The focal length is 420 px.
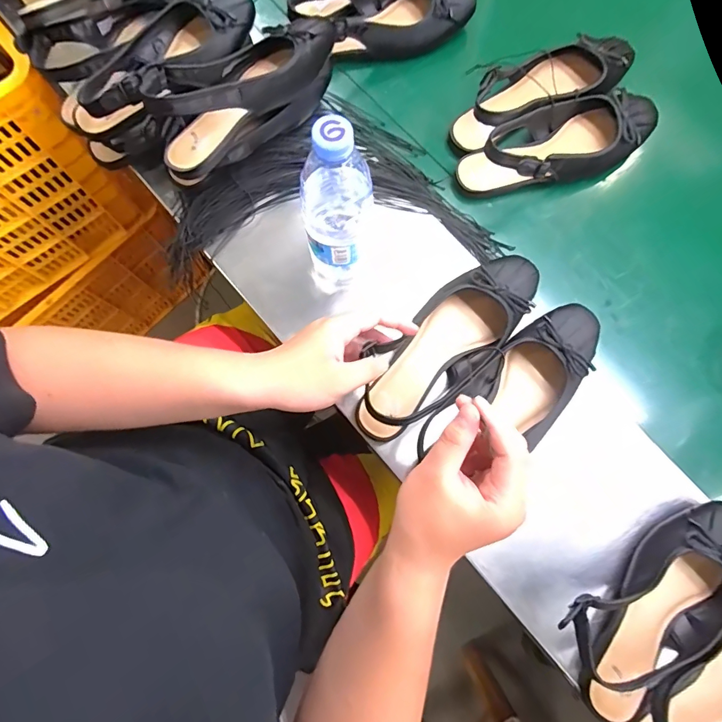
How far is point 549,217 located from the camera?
1.818 ft

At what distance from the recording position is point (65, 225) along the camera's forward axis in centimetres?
81.5

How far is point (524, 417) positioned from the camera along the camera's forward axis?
46.3 cm

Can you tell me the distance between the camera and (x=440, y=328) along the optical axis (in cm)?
47.7

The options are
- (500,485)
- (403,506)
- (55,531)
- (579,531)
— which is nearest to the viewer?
(55,531)

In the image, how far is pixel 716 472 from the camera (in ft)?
1.62

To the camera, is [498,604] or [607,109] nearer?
[607,109]

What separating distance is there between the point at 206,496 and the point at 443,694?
1243 mm

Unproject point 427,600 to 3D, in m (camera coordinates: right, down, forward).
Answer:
(0.052, 0.186, 0.324)

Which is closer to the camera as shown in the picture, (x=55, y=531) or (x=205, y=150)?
(x=55, y=531)

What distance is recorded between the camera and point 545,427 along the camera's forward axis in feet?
1.44

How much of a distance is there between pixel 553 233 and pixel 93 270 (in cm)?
93.4

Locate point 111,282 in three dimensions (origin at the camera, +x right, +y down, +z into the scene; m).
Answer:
(-0.605, -0.190, 1.012)

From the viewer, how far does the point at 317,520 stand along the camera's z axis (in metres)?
0.51

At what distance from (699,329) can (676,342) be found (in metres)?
0.03

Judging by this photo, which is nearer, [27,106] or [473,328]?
[473,328]

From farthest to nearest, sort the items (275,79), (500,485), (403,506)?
(275,79) → (403,506) → (500,485)

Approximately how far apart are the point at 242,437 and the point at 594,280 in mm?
486

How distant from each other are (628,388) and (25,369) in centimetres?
63.2

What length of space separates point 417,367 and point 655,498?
31.2cm

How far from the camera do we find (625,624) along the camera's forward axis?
417 mm

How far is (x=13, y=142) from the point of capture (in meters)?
0.64

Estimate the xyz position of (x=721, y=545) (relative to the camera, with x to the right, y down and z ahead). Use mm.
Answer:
(357, 183, 413)
